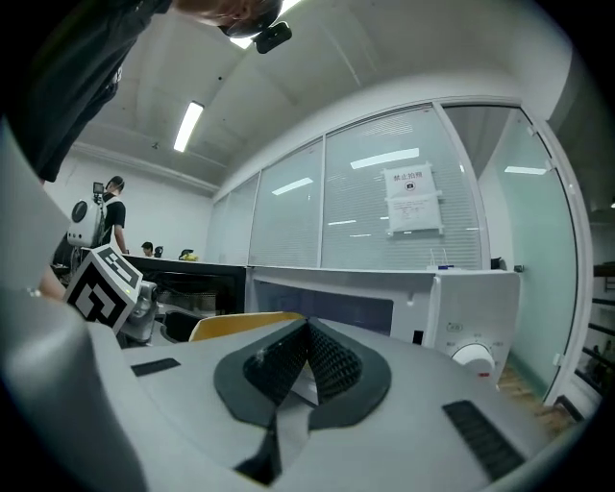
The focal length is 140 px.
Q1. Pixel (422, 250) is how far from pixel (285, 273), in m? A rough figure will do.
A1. Around 0.84 meters, point to point.

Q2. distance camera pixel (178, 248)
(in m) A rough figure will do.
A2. That's 2.55 meters.

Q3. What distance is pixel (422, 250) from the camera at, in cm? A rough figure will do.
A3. Roughly 71 centimeters from the viewpoint.

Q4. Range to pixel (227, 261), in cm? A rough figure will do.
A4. Roughly 212 centimeters from the viewpoint.

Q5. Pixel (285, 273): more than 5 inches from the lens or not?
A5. yes

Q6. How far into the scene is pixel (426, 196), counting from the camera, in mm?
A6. Maybe 720 millimeters.

